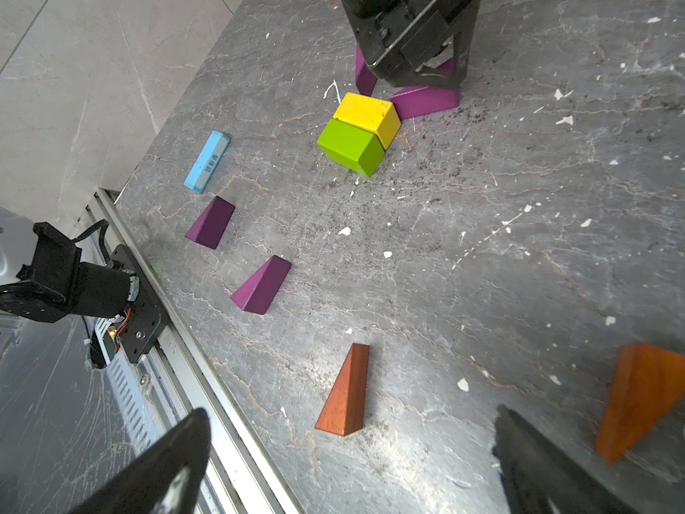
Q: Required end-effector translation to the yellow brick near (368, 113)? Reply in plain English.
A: To get to the yellow brick near (368, 113): 0.007 metres to the right, 0.080 metres up and 0.240 metres forward.
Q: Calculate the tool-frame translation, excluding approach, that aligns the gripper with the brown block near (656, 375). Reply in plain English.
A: To line the gripper up with the brown block near (656, 375) in its own frame, it should move 0.145 metres to the right and 0.023 metres down.
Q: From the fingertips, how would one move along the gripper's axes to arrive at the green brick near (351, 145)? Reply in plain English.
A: It's 0.009 metres to the left, 0.055 metres up and 0.226 metres forward.
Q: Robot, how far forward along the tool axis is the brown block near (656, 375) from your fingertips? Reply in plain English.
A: Roughly 0.040 metres.
